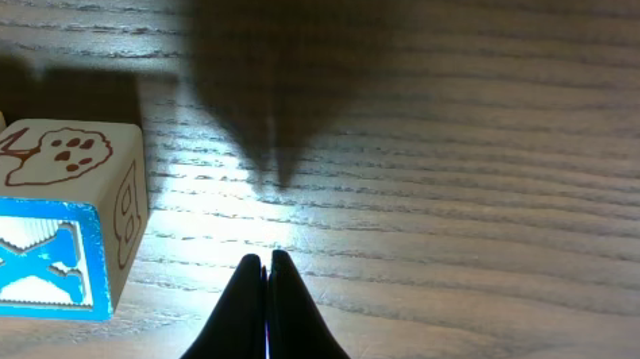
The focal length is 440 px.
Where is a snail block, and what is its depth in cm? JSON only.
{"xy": [38, 211], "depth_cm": 7.5}
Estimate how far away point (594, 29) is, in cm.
8.9
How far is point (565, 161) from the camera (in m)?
0.103
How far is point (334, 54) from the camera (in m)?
0.093
